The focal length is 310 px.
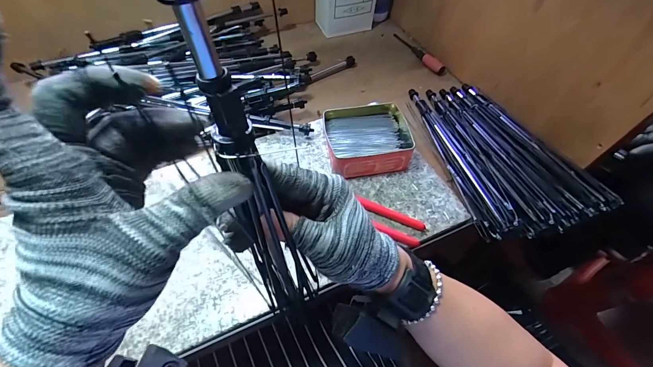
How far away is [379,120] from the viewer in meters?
0.50

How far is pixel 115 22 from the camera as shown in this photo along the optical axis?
61.8cm

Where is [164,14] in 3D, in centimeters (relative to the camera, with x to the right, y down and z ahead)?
(-33.2, -34.6, 63.7)

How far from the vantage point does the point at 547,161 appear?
0.47 metres

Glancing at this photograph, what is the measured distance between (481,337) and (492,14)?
51.3cm

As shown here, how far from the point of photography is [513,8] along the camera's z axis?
491mm

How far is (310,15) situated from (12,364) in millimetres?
769

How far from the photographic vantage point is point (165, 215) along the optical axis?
0.14 m

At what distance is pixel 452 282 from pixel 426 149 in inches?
11.51

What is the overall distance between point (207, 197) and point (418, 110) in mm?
507

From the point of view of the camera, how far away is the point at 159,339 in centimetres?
33.5

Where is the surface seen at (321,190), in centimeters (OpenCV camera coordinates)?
(-0.3, 0.5, 21.5)

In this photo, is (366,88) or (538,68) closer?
(538,68)

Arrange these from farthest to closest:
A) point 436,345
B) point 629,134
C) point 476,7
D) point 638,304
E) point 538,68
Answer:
1. point 638,304
2. point 476,7
3. point 538,68
4. point 629,134
5. point 436,345

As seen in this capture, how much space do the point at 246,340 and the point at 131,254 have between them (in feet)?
1.44

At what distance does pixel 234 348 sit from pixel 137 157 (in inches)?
16.98

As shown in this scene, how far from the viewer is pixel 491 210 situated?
16.34 inches

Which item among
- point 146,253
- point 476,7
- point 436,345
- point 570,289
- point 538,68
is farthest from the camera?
point 570,289

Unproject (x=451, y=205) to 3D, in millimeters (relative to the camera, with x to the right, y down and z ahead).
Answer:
(176, 30, 438)

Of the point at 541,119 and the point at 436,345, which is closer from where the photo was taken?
the point at 436,345

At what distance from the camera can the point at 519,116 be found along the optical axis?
53.4 cm

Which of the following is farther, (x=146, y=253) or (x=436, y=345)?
(x=436, y=345)

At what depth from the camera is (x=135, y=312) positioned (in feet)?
0.46
